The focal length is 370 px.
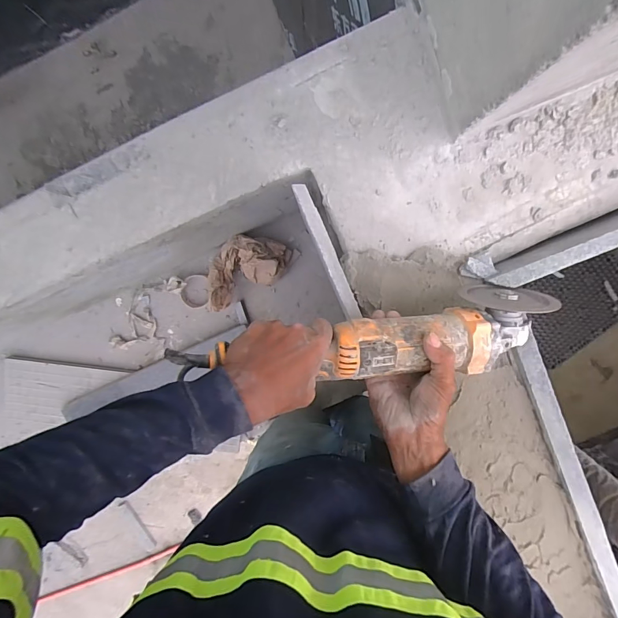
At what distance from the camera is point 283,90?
49.5cm

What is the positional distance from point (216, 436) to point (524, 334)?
35.8 centimetres

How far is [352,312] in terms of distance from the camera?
1.588 ft

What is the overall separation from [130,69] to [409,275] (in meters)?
1.73

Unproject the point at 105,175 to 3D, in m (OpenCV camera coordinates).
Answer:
(-0.287, -0.188, 0.520)

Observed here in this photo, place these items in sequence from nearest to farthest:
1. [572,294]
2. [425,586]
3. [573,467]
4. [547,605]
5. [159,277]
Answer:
[425,586] < [547,605] < [573,467] < [159,277] < [572,294]

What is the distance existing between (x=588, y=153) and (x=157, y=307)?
2.872 feet

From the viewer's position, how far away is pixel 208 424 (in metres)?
0.30

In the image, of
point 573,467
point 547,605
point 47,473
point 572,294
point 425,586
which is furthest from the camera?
point 572,294

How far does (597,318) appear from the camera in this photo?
5.272ft

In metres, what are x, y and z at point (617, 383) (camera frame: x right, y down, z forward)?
(1.399, 0.336, 1.668)

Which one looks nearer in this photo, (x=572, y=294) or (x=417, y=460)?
(x=417, y=460)

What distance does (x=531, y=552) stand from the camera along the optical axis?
558 millimetres

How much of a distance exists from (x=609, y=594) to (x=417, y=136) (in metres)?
0.72

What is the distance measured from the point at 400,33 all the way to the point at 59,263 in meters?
0.57

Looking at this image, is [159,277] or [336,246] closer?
[336,246]

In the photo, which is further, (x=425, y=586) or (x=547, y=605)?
(x=547, y=605)

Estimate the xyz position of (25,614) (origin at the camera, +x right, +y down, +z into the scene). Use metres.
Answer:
(-0.172, 0.185, 0.223)

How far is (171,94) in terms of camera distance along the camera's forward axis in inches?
62.25

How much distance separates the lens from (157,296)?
891 millimetres

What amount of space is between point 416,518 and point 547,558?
35.8cm

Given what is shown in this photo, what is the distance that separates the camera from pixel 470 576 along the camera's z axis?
1.113 feet

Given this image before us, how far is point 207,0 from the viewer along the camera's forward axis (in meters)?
1.58
